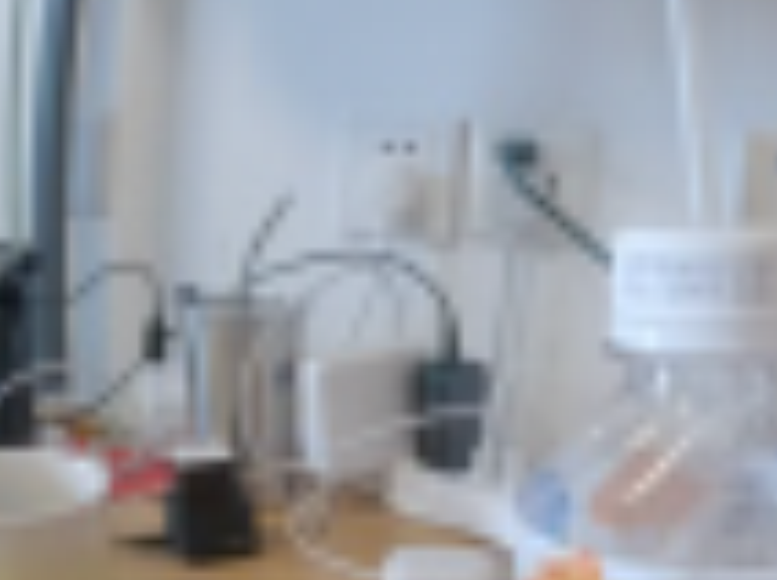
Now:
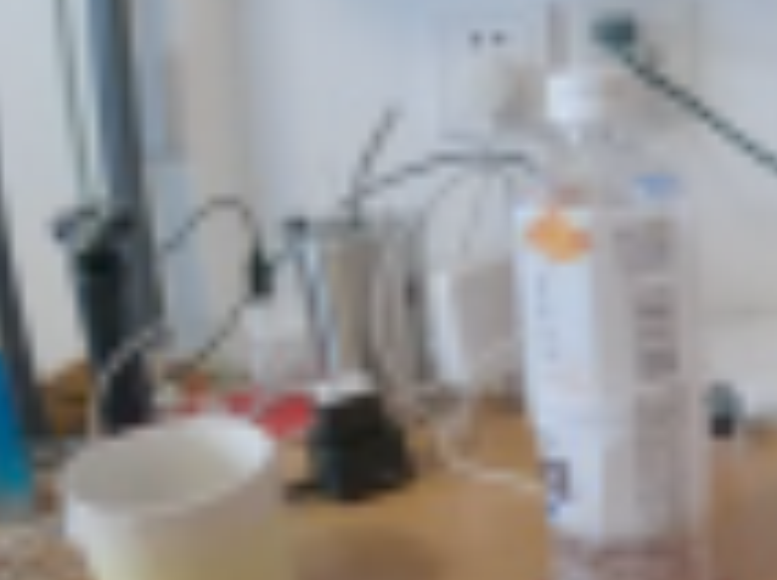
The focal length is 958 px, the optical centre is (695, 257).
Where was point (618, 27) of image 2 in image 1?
[518, 148]
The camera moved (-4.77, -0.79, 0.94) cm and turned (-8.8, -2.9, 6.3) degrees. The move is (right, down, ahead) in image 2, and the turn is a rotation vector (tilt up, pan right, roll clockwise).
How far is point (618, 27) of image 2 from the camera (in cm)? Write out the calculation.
In image 1: (518, 148)
Lens distortion: small
Without the rotation = (518, 148) rotated by (8.8, 2.9, -6.3) degrees = (544, 15)
Shift in x = 544 − 618 = -74 px
Pixels from centre = 544 − 695 = -151 px
Depth = (focal length × move right − pixels from centre × move ahead) ÷ shift = (958 × (-4.77) − (-151) × 0.94) ÷ (-74) = (-4569.66 − (-141.94)) ÷ (-74) = -4427.72 ÷ (-74) = 59.8 cm
